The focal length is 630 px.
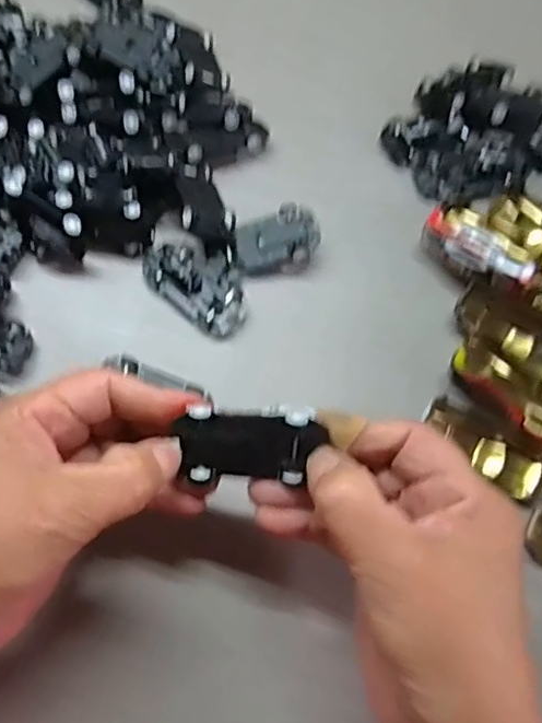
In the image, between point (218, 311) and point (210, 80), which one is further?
point (210, 80)

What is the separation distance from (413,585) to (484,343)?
0.166 metres

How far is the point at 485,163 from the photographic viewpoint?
15.38 inches

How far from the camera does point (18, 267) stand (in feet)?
1.128

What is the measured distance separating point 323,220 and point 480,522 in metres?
0.295

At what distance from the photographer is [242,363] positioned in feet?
1.555

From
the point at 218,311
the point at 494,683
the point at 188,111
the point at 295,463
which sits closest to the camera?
the point at 494,683

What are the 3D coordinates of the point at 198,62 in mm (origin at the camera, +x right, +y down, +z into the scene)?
(-48, -191, 394)

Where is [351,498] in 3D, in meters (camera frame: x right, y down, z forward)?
(0.027, 0.048, 0.230)

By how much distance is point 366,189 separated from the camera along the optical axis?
479 millimetres

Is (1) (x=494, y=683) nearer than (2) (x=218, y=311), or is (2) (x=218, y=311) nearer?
(1) (x=494, y=683)

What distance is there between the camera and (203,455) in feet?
0.844

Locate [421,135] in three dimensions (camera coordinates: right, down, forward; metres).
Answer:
(0.088, -0.139, 0.397)

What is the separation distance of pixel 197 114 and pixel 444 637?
317 millimetres

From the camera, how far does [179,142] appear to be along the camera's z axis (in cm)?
37.9

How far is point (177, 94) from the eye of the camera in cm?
37.7

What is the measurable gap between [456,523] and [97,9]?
15.97 inches

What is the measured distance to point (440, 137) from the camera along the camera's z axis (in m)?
0.413

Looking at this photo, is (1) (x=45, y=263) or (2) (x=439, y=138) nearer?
(1) (x=45, y=263)

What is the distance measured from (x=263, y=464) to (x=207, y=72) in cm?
26.8

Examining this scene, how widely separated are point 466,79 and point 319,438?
0.281 metres

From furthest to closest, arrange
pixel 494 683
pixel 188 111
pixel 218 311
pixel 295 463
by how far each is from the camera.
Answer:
1. pixel 188 111
2. pixel 218 311
3. pixel 295 463
4. pixel 494 683

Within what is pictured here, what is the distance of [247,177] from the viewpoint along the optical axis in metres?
0.392
